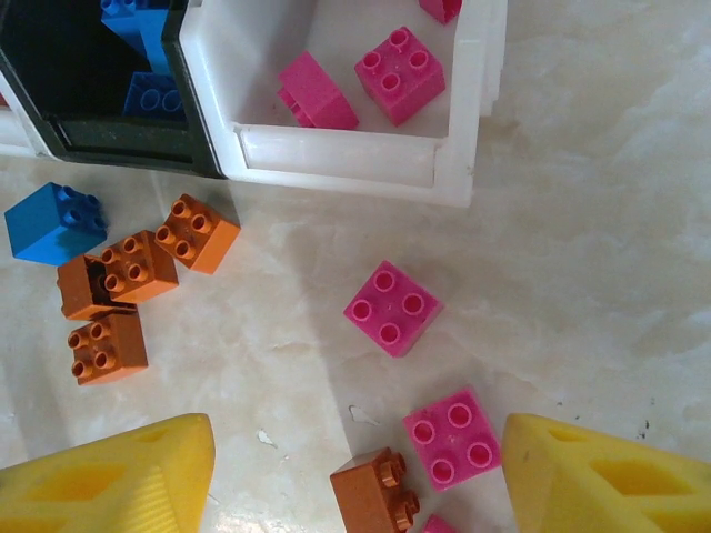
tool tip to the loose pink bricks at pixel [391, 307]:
0.101 m.
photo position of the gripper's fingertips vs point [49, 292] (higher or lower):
Lower.
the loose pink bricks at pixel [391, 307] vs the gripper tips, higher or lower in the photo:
Higher.
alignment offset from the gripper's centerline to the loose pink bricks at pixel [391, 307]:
Right by 0.015 m and down by 0.025 m.
